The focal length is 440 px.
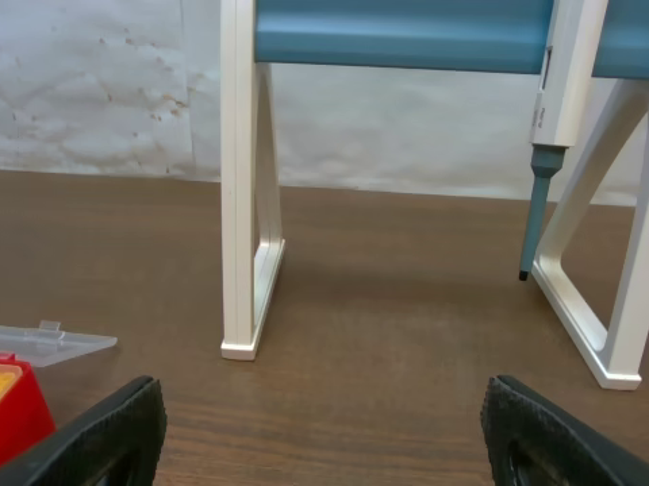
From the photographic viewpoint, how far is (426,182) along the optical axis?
63.2 cm

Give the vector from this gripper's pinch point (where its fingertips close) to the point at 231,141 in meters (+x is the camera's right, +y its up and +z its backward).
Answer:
(-0.061, 0.099, -0.193)

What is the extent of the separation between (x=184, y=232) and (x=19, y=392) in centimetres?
28.9

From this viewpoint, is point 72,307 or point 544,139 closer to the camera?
point 544,139

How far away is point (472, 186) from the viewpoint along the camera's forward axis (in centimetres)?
62.9

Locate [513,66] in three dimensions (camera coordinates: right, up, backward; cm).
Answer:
(11.9, 11.2, -28.1)

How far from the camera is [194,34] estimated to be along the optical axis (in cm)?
56.3

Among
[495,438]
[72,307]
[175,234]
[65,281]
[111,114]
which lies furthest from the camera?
[111,114]

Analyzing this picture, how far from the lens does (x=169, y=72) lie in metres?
0.58

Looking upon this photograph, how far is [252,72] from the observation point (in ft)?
0.93

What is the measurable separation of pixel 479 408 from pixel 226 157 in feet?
0.80

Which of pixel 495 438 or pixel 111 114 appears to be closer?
pixel 495 438

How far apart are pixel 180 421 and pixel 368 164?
1.430 feet

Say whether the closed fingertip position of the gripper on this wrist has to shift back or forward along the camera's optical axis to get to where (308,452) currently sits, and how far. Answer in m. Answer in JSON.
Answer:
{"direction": "forward", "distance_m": 0.175}

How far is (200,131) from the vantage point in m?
0.62

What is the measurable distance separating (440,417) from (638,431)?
13.4 cm

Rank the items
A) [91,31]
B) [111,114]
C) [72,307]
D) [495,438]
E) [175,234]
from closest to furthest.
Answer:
[495,438] → [72,307] → [175,234] → [91,31] → [111,114]

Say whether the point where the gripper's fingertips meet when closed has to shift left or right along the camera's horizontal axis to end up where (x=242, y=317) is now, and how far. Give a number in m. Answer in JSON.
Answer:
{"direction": "left", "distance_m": 0.061}

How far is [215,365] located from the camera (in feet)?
1.10

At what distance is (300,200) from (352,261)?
0.534ft

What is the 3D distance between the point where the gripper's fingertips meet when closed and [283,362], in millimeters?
250

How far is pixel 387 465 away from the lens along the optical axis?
269mm

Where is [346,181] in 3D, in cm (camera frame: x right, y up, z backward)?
(3.2, 8.8, -63.9)

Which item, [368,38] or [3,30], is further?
[3,30]

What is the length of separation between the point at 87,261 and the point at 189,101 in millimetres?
263

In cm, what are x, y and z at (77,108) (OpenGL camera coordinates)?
(-34.5, 18.8, -61.5)

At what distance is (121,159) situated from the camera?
0.65m
